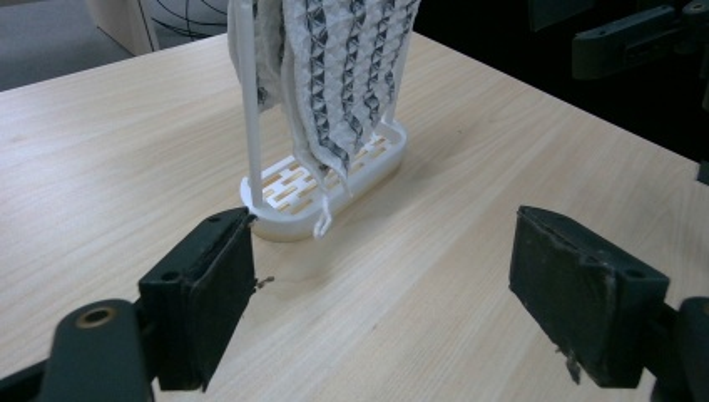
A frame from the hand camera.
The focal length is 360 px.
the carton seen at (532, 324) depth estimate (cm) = not found
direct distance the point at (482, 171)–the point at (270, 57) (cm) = 24.6
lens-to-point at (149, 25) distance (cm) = 141.7
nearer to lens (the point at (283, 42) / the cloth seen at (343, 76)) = point at (283, 42)
